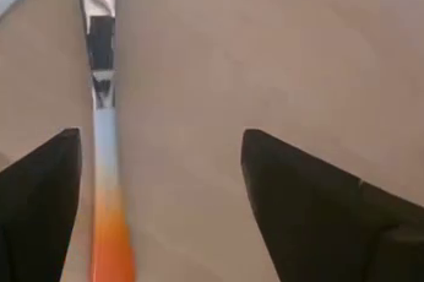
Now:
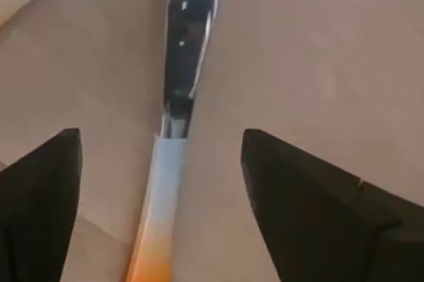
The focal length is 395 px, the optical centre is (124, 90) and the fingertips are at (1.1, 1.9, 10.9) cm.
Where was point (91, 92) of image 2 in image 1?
[43, 87]
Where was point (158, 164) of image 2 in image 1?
[97, 128]
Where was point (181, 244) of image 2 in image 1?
[130, 196]
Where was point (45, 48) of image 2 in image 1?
[6, 59]
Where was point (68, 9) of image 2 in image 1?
[17, 30]
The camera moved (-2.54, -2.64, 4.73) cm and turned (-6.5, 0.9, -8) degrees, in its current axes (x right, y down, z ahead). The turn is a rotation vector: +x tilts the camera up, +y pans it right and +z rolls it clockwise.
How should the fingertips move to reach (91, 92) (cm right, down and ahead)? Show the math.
Same point in image 1: (43, 87)
Lens distortion: small
Corrected for the turn = (43, 87) rotated by (6.5, -0.9, 8) degrees = (40, 30)
Disparity in y = 30 - 92 = -62 px
Pixels from centre = 30 - 90 = -60 px
Depth = (focal length · move down - pixels from centre · move ahead) / disparity = (395 · (-2.64) - (-60) · 4.73) / (-62) = (-1042.8 - (-283.8)) / (-62) = -759 / (-62) = 12.2 cm
Right of the camera = (x - centre x) · depth / focal length = (91 - 124) · 12.2 / 395 = -1.0 cm
Down from the camera = (y - centre y) · depth / focal length = (92 - 90) · 12.2 / 395 = 0.1 cm
Offset = (right, down, depth) - fingertips = (-1.0, 0.1, 12.2) - (1.1, 1.9, 10.9) = (-2.1, -1.8, 1.3) cm
Between the fingers? no
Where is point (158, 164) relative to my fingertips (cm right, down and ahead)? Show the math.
Same point in image 1: (97, 128)
Lens distortion: small
Corrected for the turn = (97, 128) rotated by (6.5, -0.9, 8) degrees = (89, 79)
Disparity in y = 79 - 164 = -85 px
Pixels from centre = 79 - 90 = -11 px
Depth = (focal length · move down - pixels from centre · move ahead) / disparity = (395 · (-2.64) - (-11) · 4.73) / (-85) = (-1042.8 - (-52.03)) / (-85) = -990.77 / (-85) = 11.7 cm
Right of the camera = (x - centre x) · depth / focal length = (158 - 124) · 11.7 / 395 = 1.0 cm
Down from the camera = (y - centre y) · depth / focal length = (164 - 90) · 11.7 / 395 = 2.2 cm
Offset = (right, down, depth) - fingertips = (1.0, 2.2, 11.7) - (1.1, 1.9, 10.9) = (-0.1, 0.3, 0.8) cm
Between the fingers? maybe
